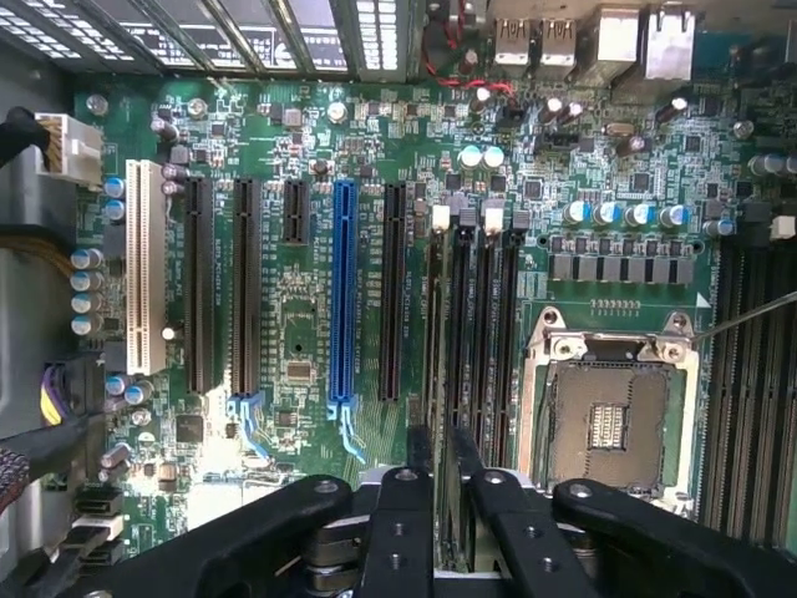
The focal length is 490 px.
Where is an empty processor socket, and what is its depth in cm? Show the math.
Position in the image: (610, 419)
Edge pixels: (529, 396), (693, 407)
Size in pixels = sqrt((693 - 529)**2 + (407 - 396)**2) = 164 px
Physical size ~ 7.3 cm
Depth = focal length * physical size / size in pixels = 490 * 7.3 / 164 = 21.8 cm
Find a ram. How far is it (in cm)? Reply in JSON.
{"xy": [441, 386], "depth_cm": 20.9}
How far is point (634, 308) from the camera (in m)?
0.209
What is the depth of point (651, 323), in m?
0.209
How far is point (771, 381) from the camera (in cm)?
21.0
